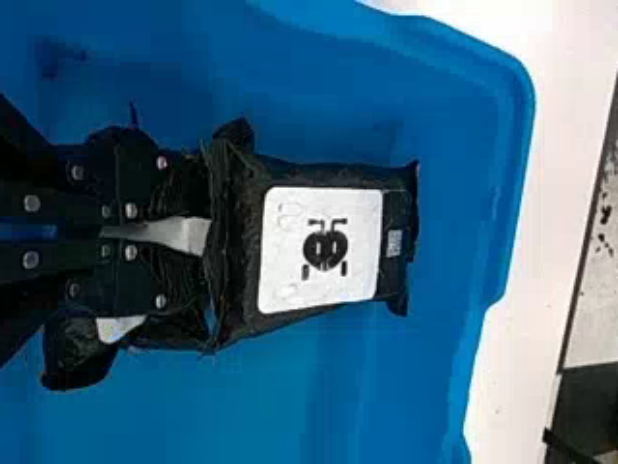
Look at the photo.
Prompt: Which lies at the greater depth: the surface at (566, 221) or the surface at (323, 350)?
Response: The surface at (566, 221) is further away.

Prompt: Estimate the distance from the camera to the surface at (387, 408). (in centimetres)
Response: Somewhere near 24.9 centimeters.

Prompt: Can you estimate how far the surface at (566, 221) is from the surface at (387, 408)? (in centimetres)
Response: ~21.0 centimeters

Prompt: What is the depth value of the surface at (311, 422)? (in centimetres)
Response: That's 27.1 centimeters.

Prompt: the surface at (553, 348) vs the surface at (458, 294), which is further away
Response: My answer is the surface at (553, 348).

